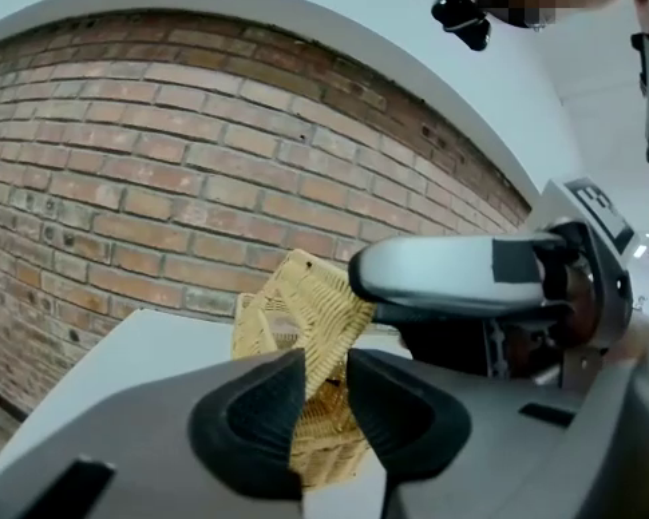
**Question:** Please report the distance between the lens and point x=483, y=210. (Unit: inches) Number only.
**Answer:** 25

**Question:** How far back from the lens is point x=182, y=138? (Unit: inches) Number only.
**Answer:** 12

**Question:** Based on this photo, what's the distance between point x=256, y=387 and point x=182, y=138? (Unit: inches) Number only.
**Answer:** 18

**Question:** Which is nearer in depth, point x=436, y=133 or point x=301, y=189?
**Answer:** point x=301, y=189

**Question:** Say how far point x=384, y=70 is from point x=436, y=133. (Unit: inches) Number only.
**Answer:** 10

**Question:** Depth estimate for point x=384, y=70, please. (Unit: inches) Number only.
**Answer:** 14

**Question:** For this image, determine the depth of point x=163, y=266. (Unit: inches) Number only.
**Answer:** 13

